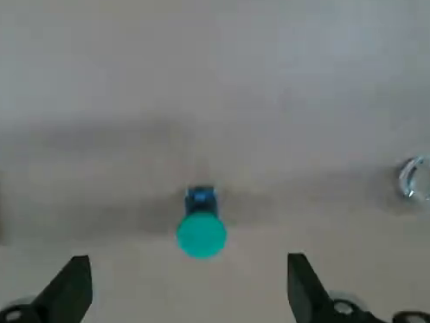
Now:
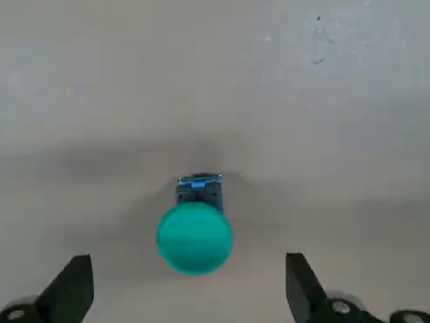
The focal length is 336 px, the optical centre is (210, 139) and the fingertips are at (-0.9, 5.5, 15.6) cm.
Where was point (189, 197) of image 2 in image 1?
[195, 206]
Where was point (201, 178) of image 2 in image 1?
[202, 192]
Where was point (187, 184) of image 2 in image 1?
[192, 196]
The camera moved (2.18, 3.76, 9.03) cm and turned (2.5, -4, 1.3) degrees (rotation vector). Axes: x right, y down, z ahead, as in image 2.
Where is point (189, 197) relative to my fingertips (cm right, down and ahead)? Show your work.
Match in image 1: (195, 206)
Lens distortion: small
Without the rotation = (195, 206) rotated by (-2.5, 4, -1.3) degrees = (220, 221)
Parallax in x = 220 - 189 = 31 px
Pixels from centre = 220 - 210 = 10 px
Depth = (focal length * move right - pixels from centre * move ahead) / parallax = (336 * 2.18 - 10 * 9.03) / 31 = (732.48 - 90.3) / 31 = 642.18 / 31 = 20.7 cm
Right of the camera = (x - centre x) * depth / focal length = (189 - 210) * 20.7 / 336 = -1.3 cm
Down from the camera = (y - centre y) * depth / focal length = (197 - 139) * 20.7 / 336 = 3.6 cm
From the fingertips = (right, down, depth) - fingertips = (-1.3, 3.6, 20.7) - (-0.9, 5.5, 15.6) = (-0.4, -1.9, 5.1) cm
If I closed now, would that point be between the fingertips? no
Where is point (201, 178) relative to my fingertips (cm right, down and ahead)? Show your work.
Match in image 1: (202, 192)
Lens distortion: small
Without the rotation = (202, 192) rotated by (-2.5, 4, -1.3) degrees = (227, 207)
Parallax in y = 207 - 178 = 29 px
Pixels from centre = 207 - 139 = 68 px
Depth = (focal length * move down - pixels from centre * move ahead) / parallax = (336 * 3.76 - 68 * 9.03) / 29 = (1263.36 - 614.04) / 29 = 649.32 / 29 = 22.4 cm
Right of the camera = (x - centre x) * depth / focal length = (201 - 210) * 22.4 / 336 = -0.6 cm
Down from the camera = (y - centre y) * depth / focal length = (178 - 139) * 22.4 / 336 = 2.6 cm
From the fingertips = (right, down, depth) - fingertips = (-0.6, 2.6, 22.4) - (-0.9, 5.5, 15.6) = (0.3, -2.9, 6.8) cm
If I closed now, would that point be between the fingertips? no
